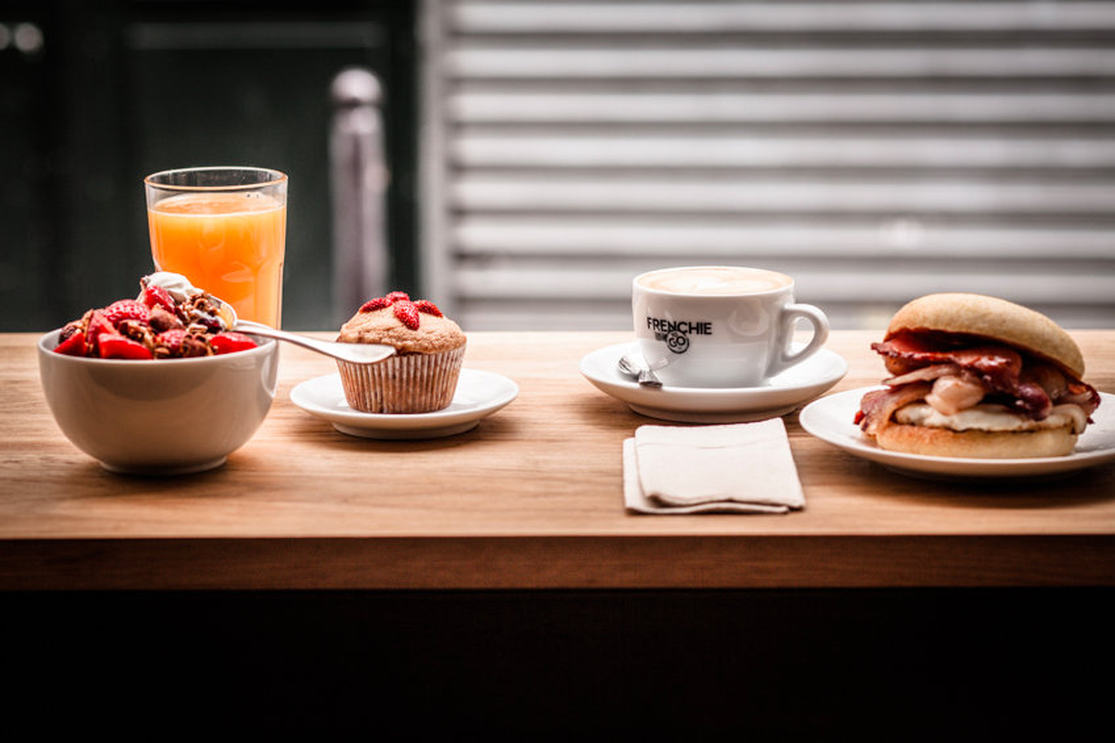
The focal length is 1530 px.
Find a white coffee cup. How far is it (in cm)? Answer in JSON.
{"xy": [721, 324], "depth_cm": 95.9}
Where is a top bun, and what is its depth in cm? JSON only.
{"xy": [990, 326], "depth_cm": 84.4}
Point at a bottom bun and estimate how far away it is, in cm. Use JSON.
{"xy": [976, 442], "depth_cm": 83.2}
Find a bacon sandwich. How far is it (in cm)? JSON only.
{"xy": [977, 382], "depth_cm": 84.0}
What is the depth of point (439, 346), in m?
0.943
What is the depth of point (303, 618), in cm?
90.6
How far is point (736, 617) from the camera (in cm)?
90.5
